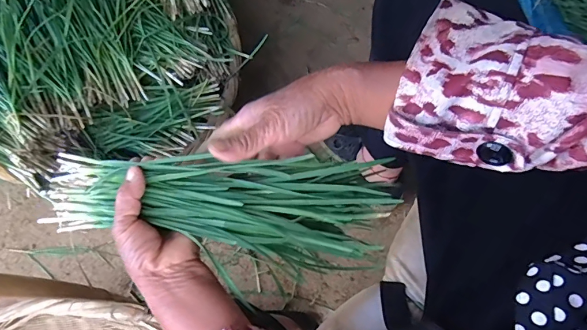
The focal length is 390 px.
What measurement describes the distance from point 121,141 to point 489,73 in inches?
21.18

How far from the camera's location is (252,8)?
965mm

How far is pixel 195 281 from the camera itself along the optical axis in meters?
0.336

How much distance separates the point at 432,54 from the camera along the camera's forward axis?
1.023ft

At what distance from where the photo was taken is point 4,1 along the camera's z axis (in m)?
0.606

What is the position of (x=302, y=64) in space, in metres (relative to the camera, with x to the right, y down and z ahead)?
(0.021, -0.234, 0.909)

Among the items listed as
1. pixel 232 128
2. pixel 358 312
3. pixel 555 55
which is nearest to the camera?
pixel 555 55

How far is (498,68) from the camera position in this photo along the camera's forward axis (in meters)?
0.292

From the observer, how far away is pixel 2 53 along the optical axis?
0.582 metres

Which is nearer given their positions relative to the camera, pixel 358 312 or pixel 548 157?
pixel 548 157

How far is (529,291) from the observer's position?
1.014ft

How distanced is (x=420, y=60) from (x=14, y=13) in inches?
24.43

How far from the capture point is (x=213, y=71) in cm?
67.1

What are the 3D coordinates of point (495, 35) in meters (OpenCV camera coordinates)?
(0.162, -0.104, 0.314)

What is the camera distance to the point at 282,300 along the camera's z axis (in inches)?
28.82

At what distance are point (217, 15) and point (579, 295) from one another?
2.154 ft

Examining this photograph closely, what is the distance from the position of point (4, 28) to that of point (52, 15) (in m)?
0.071

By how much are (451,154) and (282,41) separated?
2.242ft

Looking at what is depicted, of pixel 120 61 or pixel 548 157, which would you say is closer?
pixel 548 157

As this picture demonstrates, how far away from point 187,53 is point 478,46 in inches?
18.53

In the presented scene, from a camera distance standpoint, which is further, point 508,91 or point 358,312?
point 358,312

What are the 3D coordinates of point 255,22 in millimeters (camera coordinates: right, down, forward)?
(-92, -348, 951)

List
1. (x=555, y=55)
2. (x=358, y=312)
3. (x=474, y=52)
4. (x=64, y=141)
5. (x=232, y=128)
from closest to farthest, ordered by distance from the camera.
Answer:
(x=555, y=55) < (x=474, y=52) < (x=232, y=128) < (x=358, y=312) < (x=64, y=141)
